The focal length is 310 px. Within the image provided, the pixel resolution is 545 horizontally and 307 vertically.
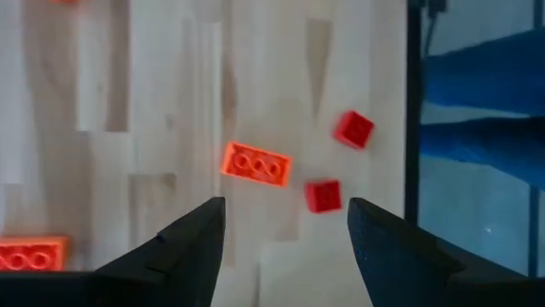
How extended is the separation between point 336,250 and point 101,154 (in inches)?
10.64

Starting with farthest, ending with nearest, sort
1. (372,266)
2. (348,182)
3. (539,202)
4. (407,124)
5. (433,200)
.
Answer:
(539,202)
(433,200)
(407,124)
(348,182)
(372,266)

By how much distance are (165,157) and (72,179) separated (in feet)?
0.277

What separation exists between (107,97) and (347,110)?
0.833ft

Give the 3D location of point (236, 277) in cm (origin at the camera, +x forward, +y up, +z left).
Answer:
(32.1, -13.0, 3.8)

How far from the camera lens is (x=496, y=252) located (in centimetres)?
156.3

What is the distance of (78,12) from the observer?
277 millimetres

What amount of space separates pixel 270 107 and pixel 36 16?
0.751 ft

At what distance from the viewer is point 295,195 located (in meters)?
0.341

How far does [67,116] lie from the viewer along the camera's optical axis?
274 millimetres

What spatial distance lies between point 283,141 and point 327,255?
0.141 m

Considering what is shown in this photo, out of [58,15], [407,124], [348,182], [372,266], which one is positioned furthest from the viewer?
[407,124]

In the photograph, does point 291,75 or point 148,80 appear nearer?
point 148,80

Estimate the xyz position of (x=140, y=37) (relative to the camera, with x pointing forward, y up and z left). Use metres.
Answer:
(0.293, 0.112, 0.127)

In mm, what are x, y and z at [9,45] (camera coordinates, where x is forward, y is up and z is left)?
(261, 94, 229)

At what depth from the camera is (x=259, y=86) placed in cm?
32.9

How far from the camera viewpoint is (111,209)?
28.5cm

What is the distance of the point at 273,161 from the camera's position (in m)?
0.314

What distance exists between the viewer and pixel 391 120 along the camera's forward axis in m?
0.378

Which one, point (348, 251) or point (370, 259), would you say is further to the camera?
point (348, 251)

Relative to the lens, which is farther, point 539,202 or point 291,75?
point 539,202

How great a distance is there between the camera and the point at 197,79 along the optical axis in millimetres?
309

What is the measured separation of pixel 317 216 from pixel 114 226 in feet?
0.692
